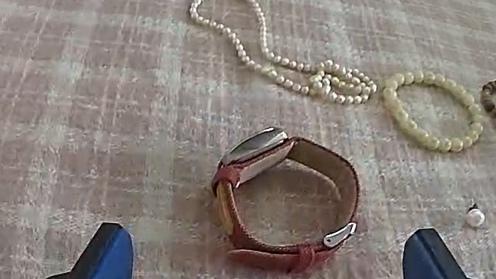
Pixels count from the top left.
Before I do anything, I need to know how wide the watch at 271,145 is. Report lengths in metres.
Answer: Somewhere near 0.059 m.
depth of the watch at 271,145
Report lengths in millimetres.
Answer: It's roughly 189 mm from the lens.
